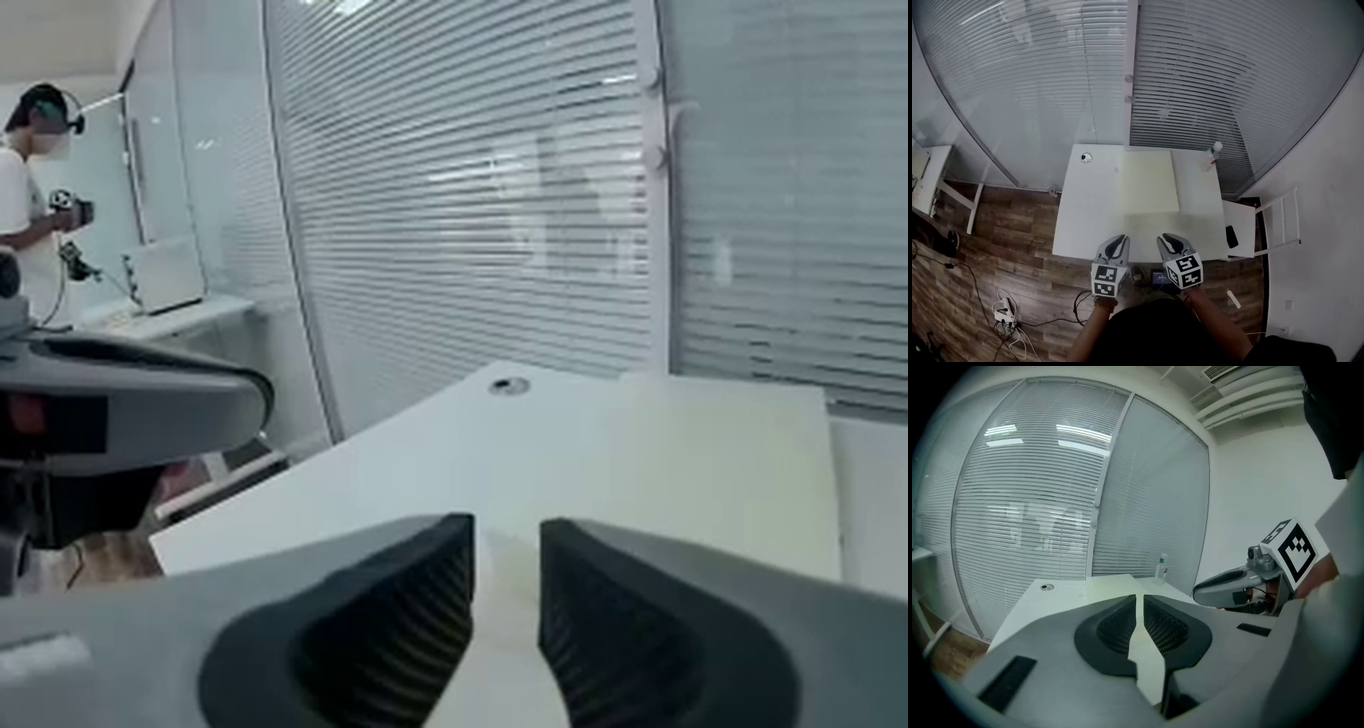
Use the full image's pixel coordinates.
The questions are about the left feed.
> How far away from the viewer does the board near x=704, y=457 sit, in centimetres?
Roughly 36.9 centimetres
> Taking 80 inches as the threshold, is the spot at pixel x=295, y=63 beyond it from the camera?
No
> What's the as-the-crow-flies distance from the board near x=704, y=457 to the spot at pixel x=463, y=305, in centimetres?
Roughly 59.3 centimetres
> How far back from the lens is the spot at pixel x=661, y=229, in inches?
Roughly 21.4 inches
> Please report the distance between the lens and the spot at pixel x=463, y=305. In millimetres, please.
Roughly 883 millimetres
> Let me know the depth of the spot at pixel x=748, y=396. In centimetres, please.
Roughly 43.8 centimetres
